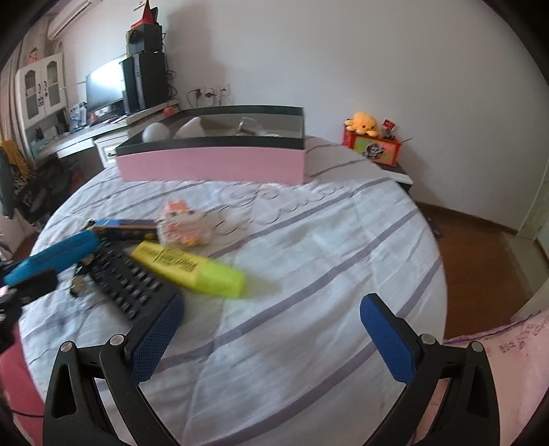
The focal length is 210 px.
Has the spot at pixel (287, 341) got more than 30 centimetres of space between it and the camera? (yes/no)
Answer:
No.
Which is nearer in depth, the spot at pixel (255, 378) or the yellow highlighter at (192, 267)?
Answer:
The spot at pixel (255, 378) sits closer.
